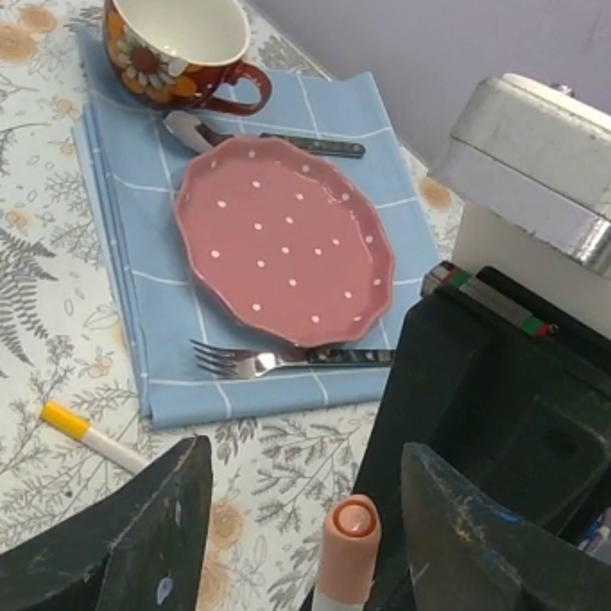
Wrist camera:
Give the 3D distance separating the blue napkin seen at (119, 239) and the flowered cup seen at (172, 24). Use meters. Around 0.200 meters, point to point.
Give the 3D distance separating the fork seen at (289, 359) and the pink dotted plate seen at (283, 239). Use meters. Around 0.109 meters, point to point.
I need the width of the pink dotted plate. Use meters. Just about 0.193 meters.
